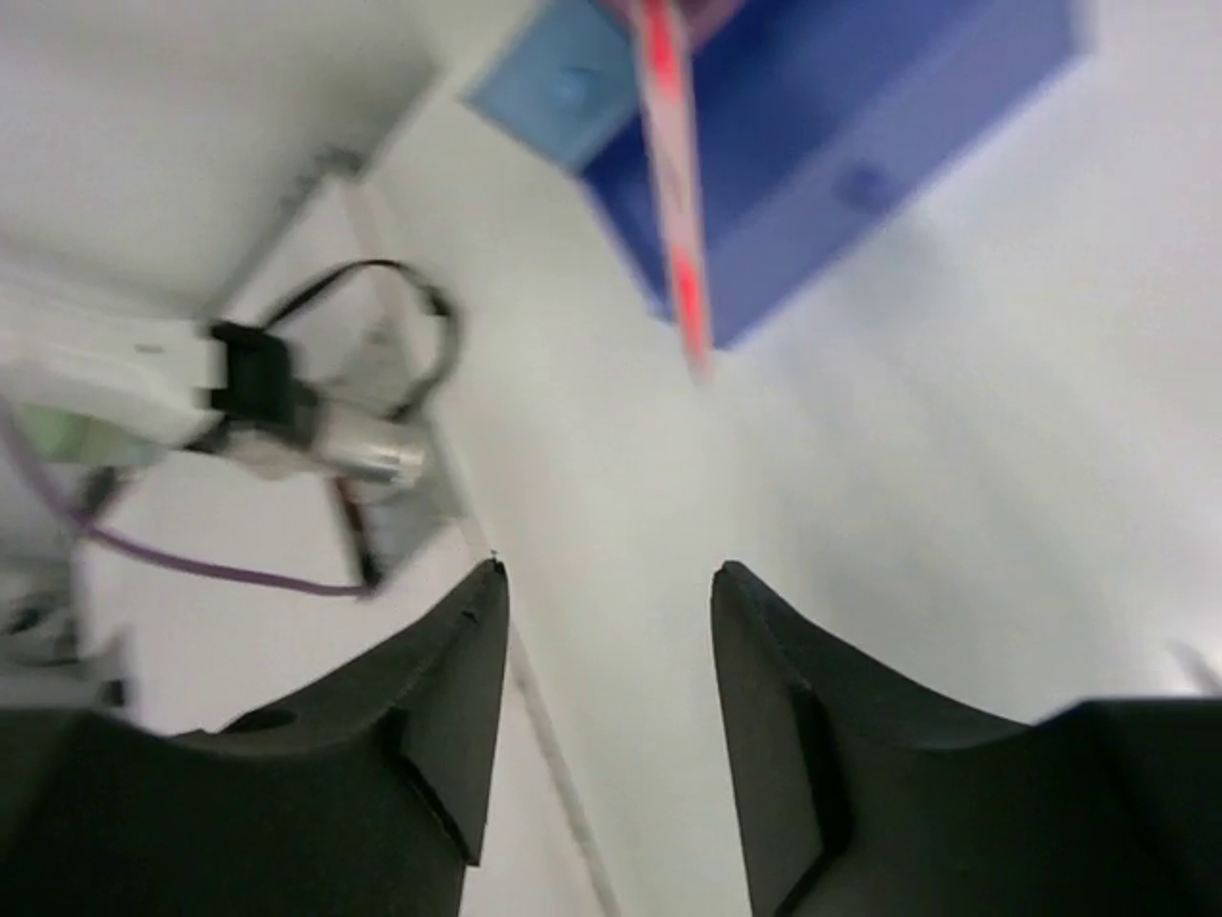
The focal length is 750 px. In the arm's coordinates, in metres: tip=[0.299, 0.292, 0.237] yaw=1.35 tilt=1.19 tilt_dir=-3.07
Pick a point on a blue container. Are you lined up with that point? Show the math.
Blue container: at (833, 104)
Spot straight below the gripper: (930, 617)
Gap right in the image: about -0.022 m
Gap up in the image: about 0.283 m
Image right, in the arm's axes = (cos(yaw), sin(yaw)) = (cos(1.35), sin(1.35)) = (0.219, 0.976)
Image up, in the arm's axes = (-sin(yaw), cos(yaw)) = (-0.976, 0.219)
Move = gap right * image right + gap up * image up = -0.022 * (0.219, 0.976) + 0.283 * (-0.976, 0.219) = (-0.281, 0.041) m
Target = tip + move = (0.299, 0.292) + (-0.281, 0.041) = (0.018, 0.333) m
Length of the move = sqrt((-0.281)^2 + 0.041^2) = 0.284 m
Lined up (within 0.02 m)? 0.284 >= 0.02, so no
